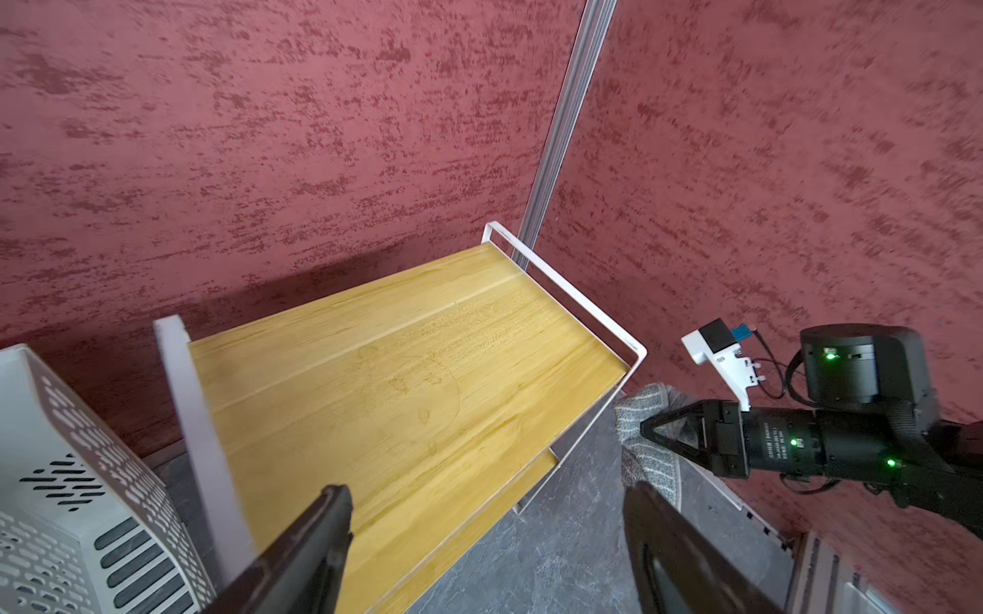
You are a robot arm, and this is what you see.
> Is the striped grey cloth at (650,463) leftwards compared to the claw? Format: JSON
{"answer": false}
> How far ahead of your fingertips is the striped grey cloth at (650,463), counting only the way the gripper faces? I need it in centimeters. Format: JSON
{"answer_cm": 20.8}
